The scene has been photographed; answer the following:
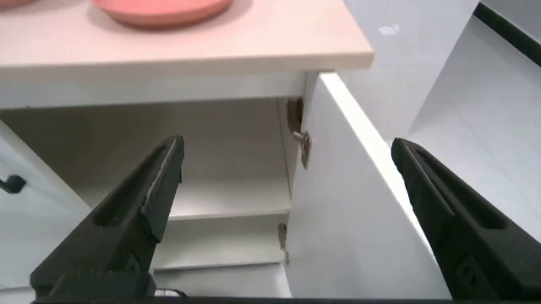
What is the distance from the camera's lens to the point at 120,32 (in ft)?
0.994

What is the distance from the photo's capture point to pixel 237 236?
2.649 feet

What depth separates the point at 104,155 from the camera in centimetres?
64.4

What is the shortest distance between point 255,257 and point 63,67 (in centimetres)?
66.9

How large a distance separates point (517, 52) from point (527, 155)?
830 mm

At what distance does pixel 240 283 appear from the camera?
0.838m

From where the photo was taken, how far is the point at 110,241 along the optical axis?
2.94 inches

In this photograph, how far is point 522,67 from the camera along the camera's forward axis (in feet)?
5.170

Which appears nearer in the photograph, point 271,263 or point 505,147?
point 271,263

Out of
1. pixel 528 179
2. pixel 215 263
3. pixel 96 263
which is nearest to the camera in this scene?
pixel 96 263

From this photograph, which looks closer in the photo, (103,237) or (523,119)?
(103,237)

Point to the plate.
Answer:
[161, 10]

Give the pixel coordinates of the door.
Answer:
[381,194]

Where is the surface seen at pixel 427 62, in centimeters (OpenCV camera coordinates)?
(58.5, -32.9, 101.2)

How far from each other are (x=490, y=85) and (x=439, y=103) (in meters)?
0.365

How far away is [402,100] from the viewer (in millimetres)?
1159

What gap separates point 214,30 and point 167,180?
25.1 cm

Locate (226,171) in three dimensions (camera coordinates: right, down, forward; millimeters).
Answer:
(-95, 47, 628)

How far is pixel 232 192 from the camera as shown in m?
0.595
